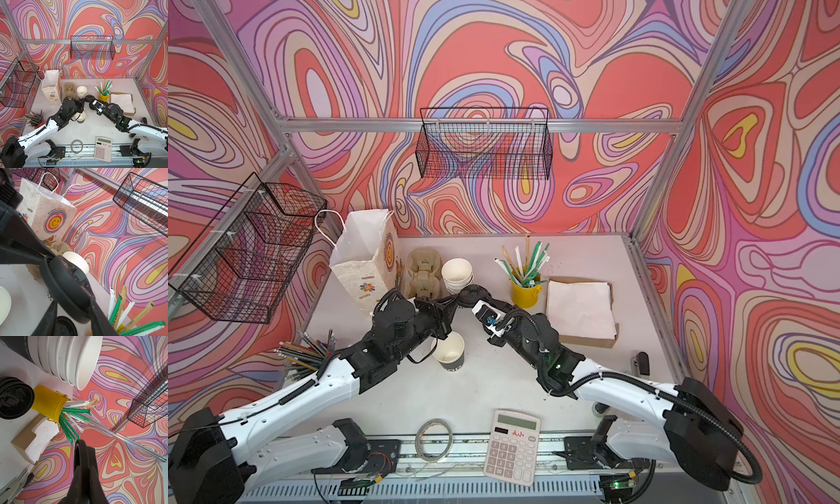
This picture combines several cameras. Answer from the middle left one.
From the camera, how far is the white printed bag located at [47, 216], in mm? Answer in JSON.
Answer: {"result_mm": 348}
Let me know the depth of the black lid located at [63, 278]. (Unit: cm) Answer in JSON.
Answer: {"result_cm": 8.7}
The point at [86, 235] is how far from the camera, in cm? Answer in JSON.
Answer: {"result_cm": 67.0}
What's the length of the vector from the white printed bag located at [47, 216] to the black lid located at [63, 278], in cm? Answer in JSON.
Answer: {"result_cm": 32.6}
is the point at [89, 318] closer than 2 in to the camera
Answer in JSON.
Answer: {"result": false}
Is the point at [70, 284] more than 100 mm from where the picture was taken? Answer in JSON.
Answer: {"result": false}
